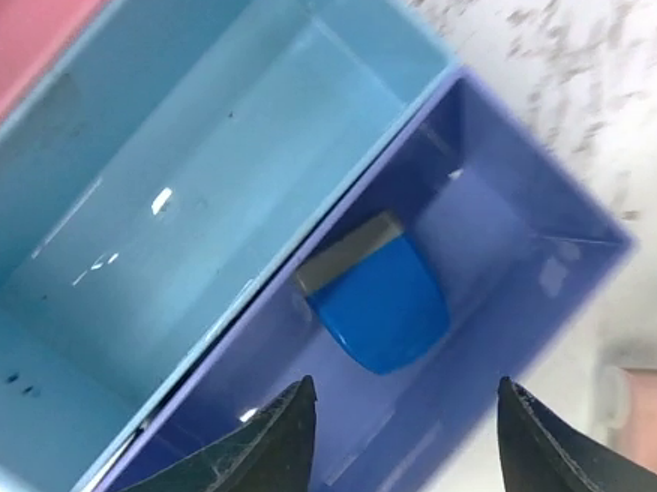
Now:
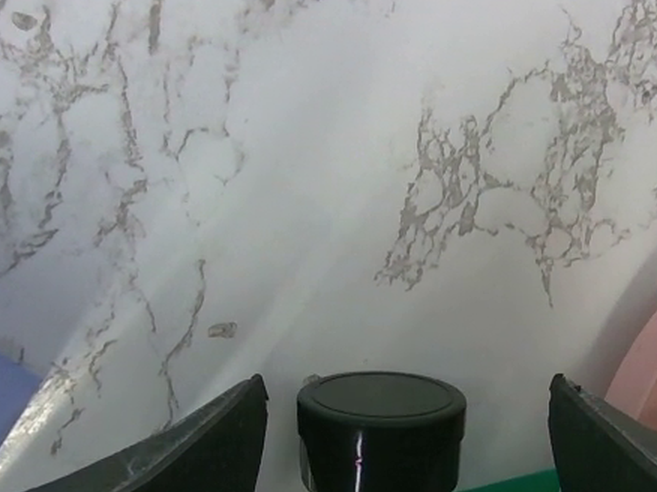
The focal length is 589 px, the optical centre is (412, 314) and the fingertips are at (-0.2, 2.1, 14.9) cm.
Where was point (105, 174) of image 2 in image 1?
[581, 119]
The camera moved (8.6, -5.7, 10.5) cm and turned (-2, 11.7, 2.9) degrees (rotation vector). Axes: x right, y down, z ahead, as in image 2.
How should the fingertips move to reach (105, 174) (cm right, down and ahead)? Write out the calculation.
Match in image 1: (581, 119)
Lens distortion: small
With the camera's turn undone = (581, 119) rotated by (2, -11.7, -2.9) degrees = (447, 98)
Shift in x = 447 - 105 = 342 px
Pixels from centre = 447 - 412 = 35 px
Depth = (focal length * move right - pixels from centre * move ahead) / shift = (589 * 8.6 - 35 * 10.5) / 342 = (5065.4 - 367.5) / 342 = 4697.9 / 342 = 13.7 cm
Right of the camera = (x - centre x) * depth / focal length = (105 - 412) * 13.7 / 589 = -7.1 cm
Down from the camera = (y - centre y) * depth / focal length = (174 - 314) * 13.7 / 589 = -3.3 cm
Offset = (right, down, depth) - fingertips = (-7.1, -3.3, 13.7) - (-0.2, 2.1, 14.9) = (-6.9, -5.4, -1.2) cm
Is that point where the fingertips would close? no
